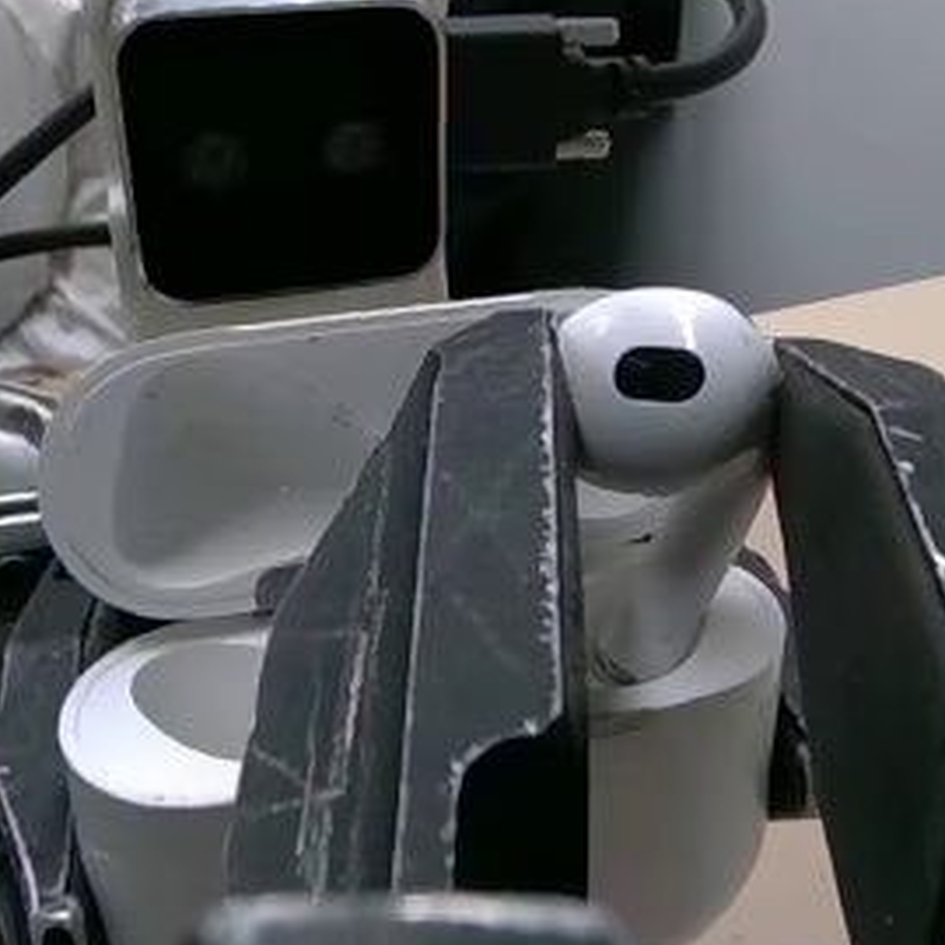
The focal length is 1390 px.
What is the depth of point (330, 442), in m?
0.155
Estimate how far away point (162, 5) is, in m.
0.163
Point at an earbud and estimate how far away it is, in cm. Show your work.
Location: (673, 376)
Endpoints: (666, 292), (666, 491)
Size in the image = 491 - 292 = 199 px
Actual size ≈ 1.4 cm
Depth = focal length * actual size / size in the image = 1390 * 1.4 / 199 = 9.8 cm
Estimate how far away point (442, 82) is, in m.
0.181
